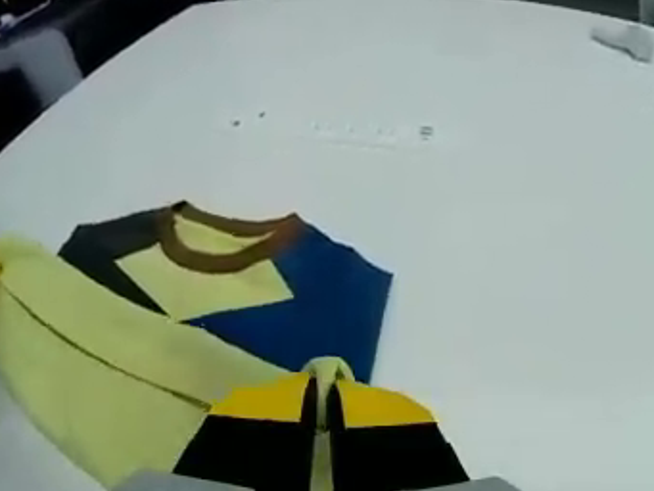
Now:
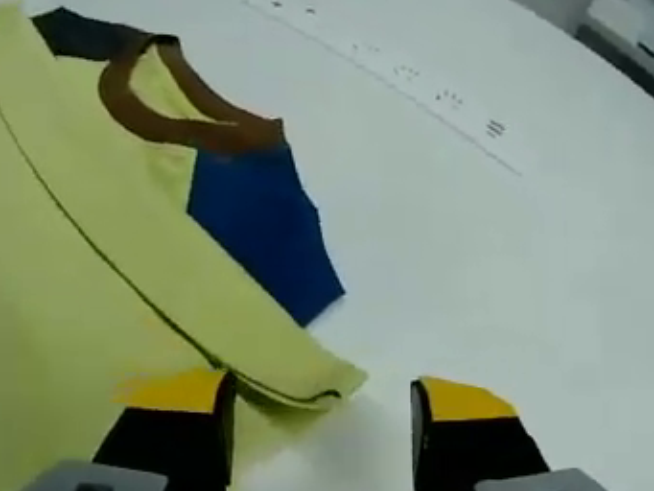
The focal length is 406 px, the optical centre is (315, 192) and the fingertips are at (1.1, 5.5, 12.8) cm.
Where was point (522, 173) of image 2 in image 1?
[473, 149]
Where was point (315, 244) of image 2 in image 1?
[364, 269]
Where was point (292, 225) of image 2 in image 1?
[345, 266]
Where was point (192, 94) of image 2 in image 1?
[232, 230]
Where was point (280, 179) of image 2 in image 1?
[321, 245]
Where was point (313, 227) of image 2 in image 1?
[357, 259]
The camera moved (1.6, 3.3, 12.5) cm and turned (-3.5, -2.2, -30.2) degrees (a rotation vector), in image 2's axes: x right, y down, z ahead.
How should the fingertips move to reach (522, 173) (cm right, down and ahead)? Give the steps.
Match in image 1: (473, 149)
Lens distortion: too large to triangulate
Depth ≈ 25.8 cm
Right of the camera ≈ 14.5 cm
Down from the camera ≈ -1.3 cm
From the fingertips = (right, down, depth) - fingertips = (14.5, -1.3, 25.8) - (1.1, 5.5, 12.8) = (13.4, -6.8, 13.0) cm
Between the fingers? no
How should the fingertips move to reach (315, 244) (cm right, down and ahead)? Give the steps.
Match in image 1: (364, 269)
Lens distortion: too large to triangulate
Depth ≈ 17.0 cm
Right of the camera = (x - centre x) · depth / focal length = (315 - 315) · 17.0 / 406 = 0.0 cm
Down from the camera = (y - centre y) · depth / focal length = (244 - 192) · 17.0 / 406 = 2.2 cm
From the fingertips = (right, down, depth) - fingertips = (0.0, 2.2, 17.0) - (1.1, 5.5, 12.8) = (-1.1, -3.3, 4.2) cm
Between the fingers? no
